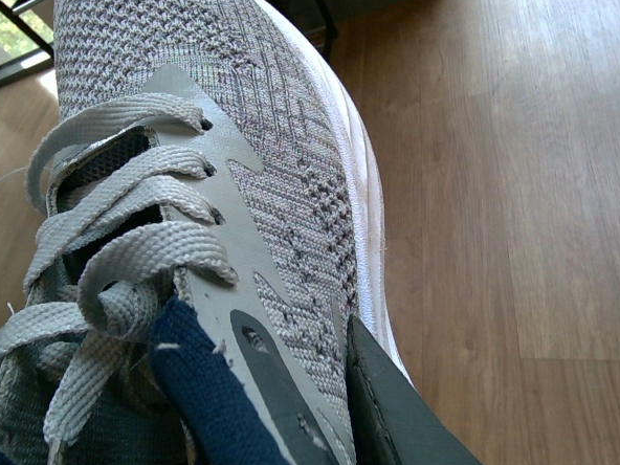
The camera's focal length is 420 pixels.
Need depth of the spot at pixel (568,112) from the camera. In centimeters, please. About 61.4 centimeters from the camera.
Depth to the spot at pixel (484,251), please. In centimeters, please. Roughly 56.8 centimeters from the viewpoint.
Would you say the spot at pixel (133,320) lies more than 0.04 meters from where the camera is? yes
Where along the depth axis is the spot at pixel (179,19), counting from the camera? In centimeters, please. 12.4 centimeters or so.
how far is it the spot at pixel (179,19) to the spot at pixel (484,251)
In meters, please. It comes to 0.530 meters.
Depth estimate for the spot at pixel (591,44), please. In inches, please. Close to 25.8 inches.
